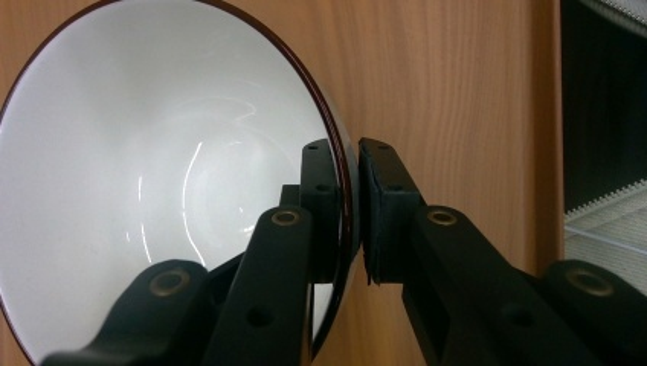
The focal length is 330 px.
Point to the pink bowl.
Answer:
pink bowl not visible
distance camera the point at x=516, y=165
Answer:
15.1 cm
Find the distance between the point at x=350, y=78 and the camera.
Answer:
15.3 cm
